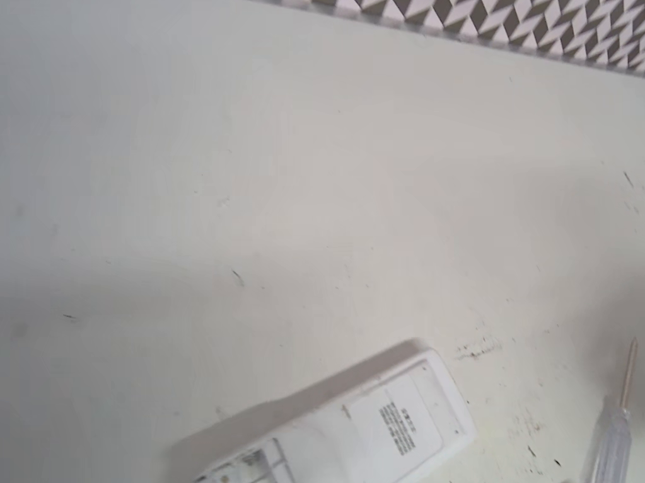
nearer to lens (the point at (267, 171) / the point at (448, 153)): the point at (267, 171)
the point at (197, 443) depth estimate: 19 centimeters
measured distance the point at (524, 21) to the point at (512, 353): 37 centimeters
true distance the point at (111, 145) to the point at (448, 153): 24 centimeters
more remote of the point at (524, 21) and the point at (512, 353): the point at (524, 21)
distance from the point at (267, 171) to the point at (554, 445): 24 centimeters
